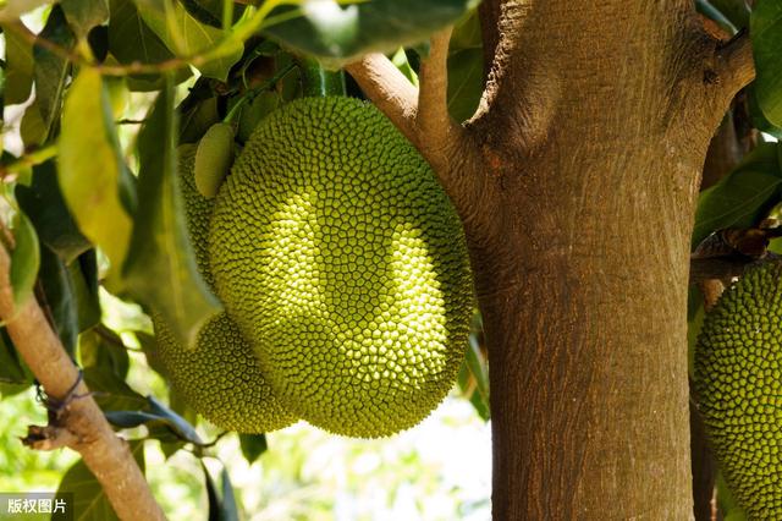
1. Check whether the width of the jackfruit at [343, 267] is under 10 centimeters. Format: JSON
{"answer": false}
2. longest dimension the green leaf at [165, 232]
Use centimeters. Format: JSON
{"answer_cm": 18}
